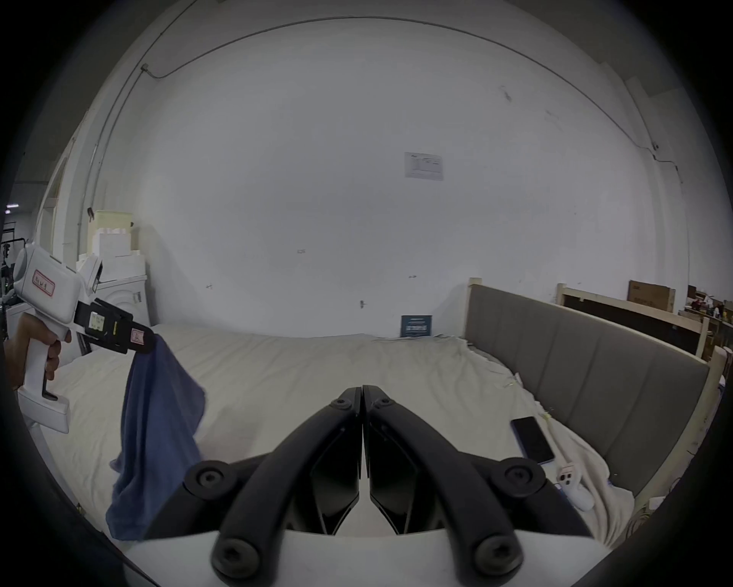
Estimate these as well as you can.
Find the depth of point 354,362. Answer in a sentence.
Point 354,362 sits about 857 mm away.

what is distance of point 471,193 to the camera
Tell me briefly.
About 1090 mm from the camera.

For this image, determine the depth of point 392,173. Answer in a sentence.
That's 1071 mm.

